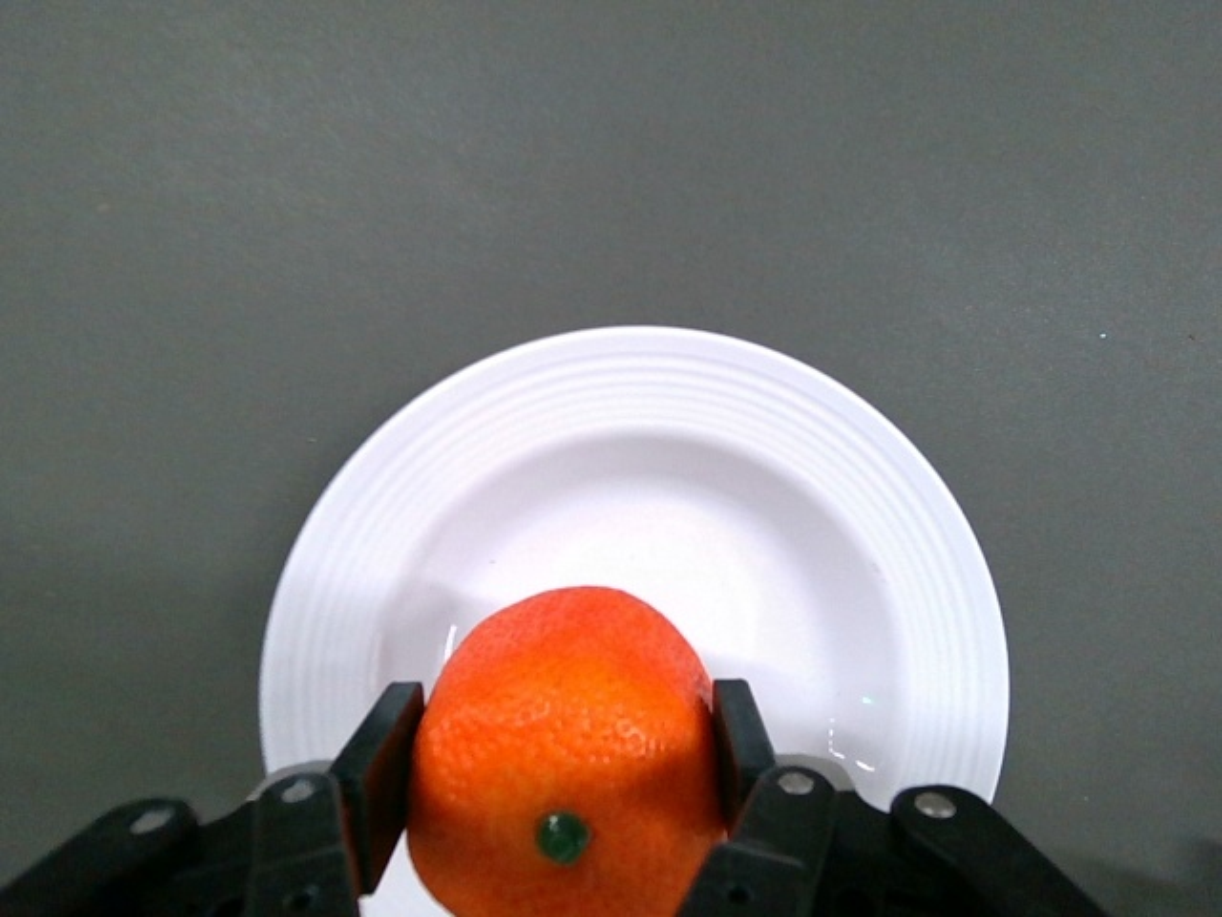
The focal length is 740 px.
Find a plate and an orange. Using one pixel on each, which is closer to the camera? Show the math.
Plate: pixel (690, 469), depth ≈ 23.4 cm
Orange: pixel (562, 791), depth ≈ 13.4 cm
Depths: 13.4 < 23.4
Answer: orange
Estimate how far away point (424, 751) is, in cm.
14.3
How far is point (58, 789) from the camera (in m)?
0.246
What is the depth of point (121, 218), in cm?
24.0
